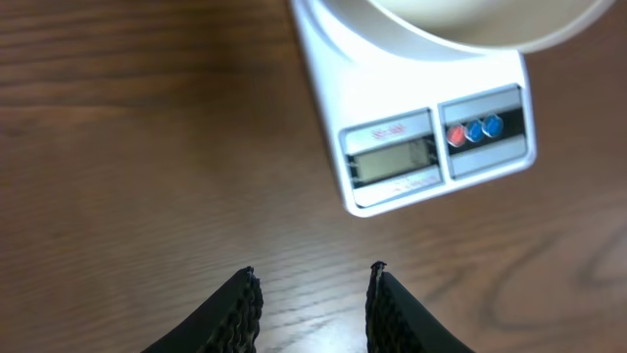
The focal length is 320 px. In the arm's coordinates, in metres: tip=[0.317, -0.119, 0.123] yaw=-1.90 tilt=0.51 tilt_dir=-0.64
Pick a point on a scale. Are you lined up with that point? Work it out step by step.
Scale: pixel (425, 101)
Going straight down, the gripper lands at: (283, 228)
Offset right in the image ≈ 0.094 m
Offset up in the image ≈ 0.089 m
Image right, in the arm's axes = (cos(yaw), sin(yaw)) = (cos(-1.90), sin(-1.90)) = (-0.323, -0.946)
Image up, in the arm's axes = (-sin(yaw), cos(yaw)) = (0.946, -0.323)
Move = offset right × image right + offset up × image up = 0.094 × (-0.323, -0.946) + 0.089 × (0.946, -0.323) = (0.054, -0.118) m
Goal = tip + move = (0.317, -0.119) + (0.054, -0.118) = (0.371, -0.237) m
Length of the move = √(0.054² + (-0.118)²) = 0.130 m
Lined up (within 0.02 m)? 0.130 ≥ 0.02, so no
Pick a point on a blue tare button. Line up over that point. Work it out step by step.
Blue tare button: pixel (493, 124)
Going straight down, the gripper lands at: (283, 228)
Offset right in the image ≈ 0.148 m
Offset up in the image ≈ 0.076 m
Image right, in the arm's axes = (cos(yaw), sin(yaw)) = (cos(-1.90), sin(-1.90)) = (-0.323, -0.946)
Image up, in the arm's axes = (-sin(yaw), cos(yaw)) = (0.946, -0.323)
Move = offset right × image right + offset up × image up = 0.148 × (-0.323, -0.946) + 0.076 × (0.946, -0.323) = (0.024, -0.165) m
Goal = tip + move = (0.317, -0.119) + (0.024, -0.165) = (0.341, -0.284) m
Length of the move = √(0.024² + (-0.165)²) = 0.167 m
Lined up before moving (within 0.02 m)? 0.167 ≥ 0.02, so no
